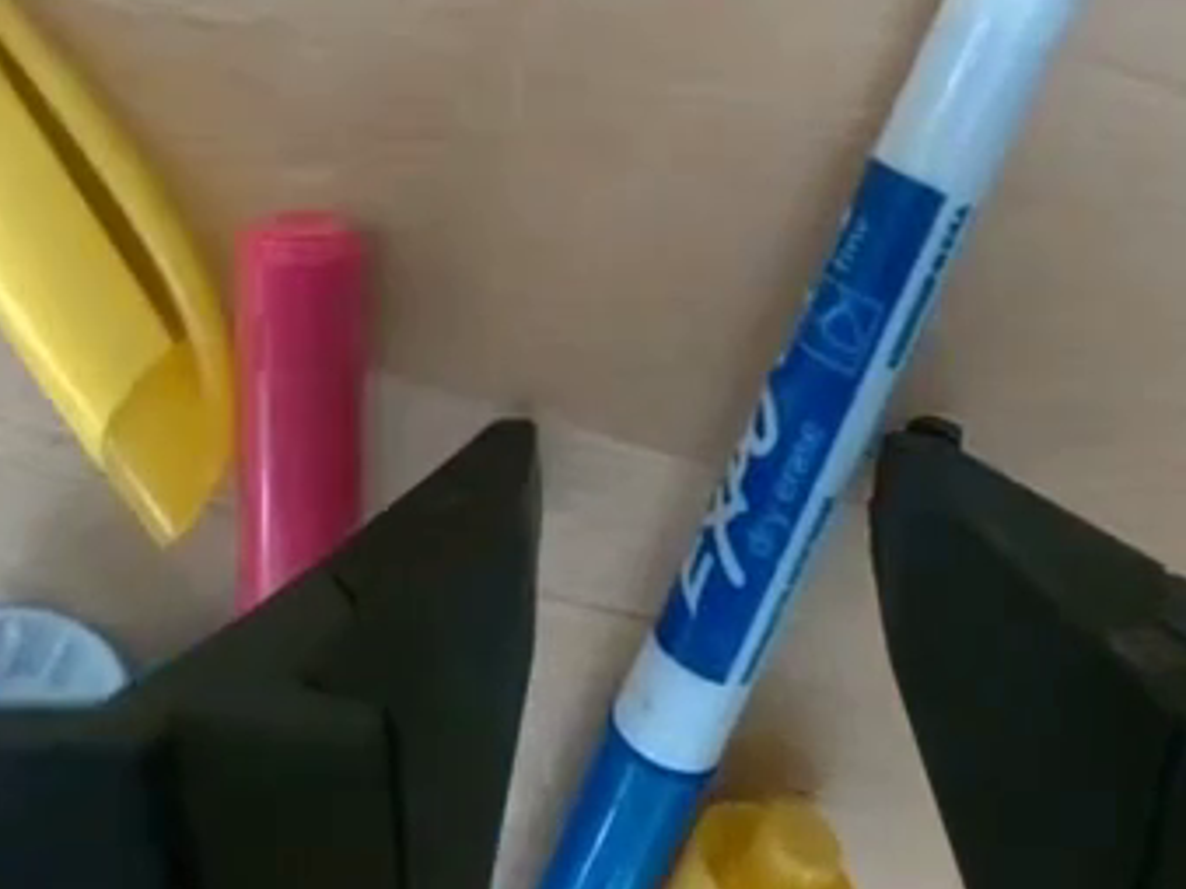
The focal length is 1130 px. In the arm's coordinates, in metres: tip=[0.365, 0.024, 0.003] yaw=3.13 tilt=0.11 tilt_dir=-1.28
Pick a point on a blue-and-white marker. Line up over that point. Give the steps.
Blue-and-white marker: pixel (841, 414)
Spot straight below the gripper: (730, 496)
Offset right in the image ≈ 0.010 m
Offset up in the image ≈ 0.010 m
Image right, in the arm's axes = (cos(yaw), sin(yaw)) = (cos(3.13), sin(3.13)) = (-1.000, 0.012)
Image up, in the arm's axes = (-sin(yaw), cos(yaw)) = (-0.012, -1.000)
Move = offset right · image right + offset up · image up = 0.010 · (-1.000, 0.012) + 0.010 · (-0.012, -1.000) = (-0.010, -0.010) m
Goal = tip + move = (0.365, 0.024) + (-0.010, -0.010) = (0.355, 0.014) m
Length of the move = √((-0.010)² + (-0.010)²) = 0.014 m
Already lined up (within 0.02 m)? 0.014 < 0.02, so yes
